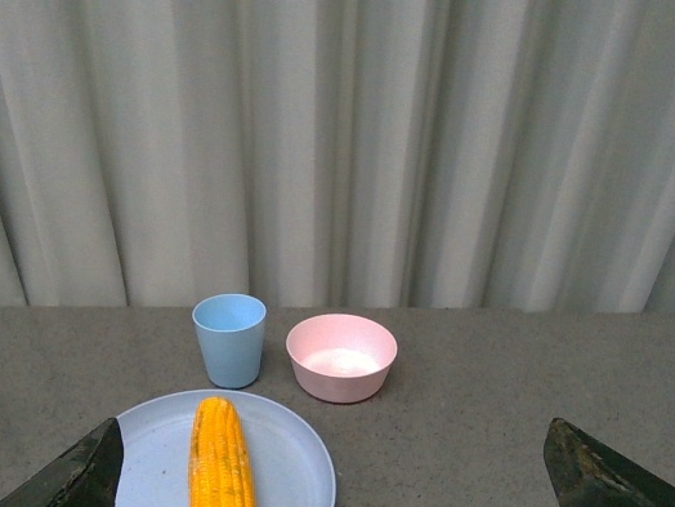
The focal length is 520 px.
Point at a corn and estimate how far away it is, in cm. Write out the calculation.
Position in the image: (222, 490)
Opposite edges: (189, 482), (252, 476)
Size in the image = sqrt((252 - 189)^2 + (482 - 476)^2) = 63 px
Physical size ≈ 4.8 cm
Depth = focal length * physical size / size in the image = 520 * 4.8 / 63 = 39.6 cm
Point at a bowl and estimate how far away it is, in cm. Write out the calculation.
Position in the image: (342, 354)
Opposite edges: (291, 358), (393, 358)
Size in the image = 393 - 291 = 102 px
Physical size ≈ 11.2 cm
Depth = focal length * physical size / size in the image = 520 * 11.2 / 102 = 57.1 cm
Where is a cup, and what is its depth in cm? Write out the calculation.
Position in the image: (236, 338)
Opposite edges: (199, 340), (263, 340)
Size in the image = 263 - 199 = 64 px
Physical size ≈ 6.7 cm
Depth = focal length * physical size / size in the image = 520 * 6.7 / 64 = 54.4 cm
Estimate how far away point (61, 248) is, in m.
0.67
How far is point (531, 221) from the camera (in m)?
0.67
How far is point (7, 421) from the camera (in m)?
0.52
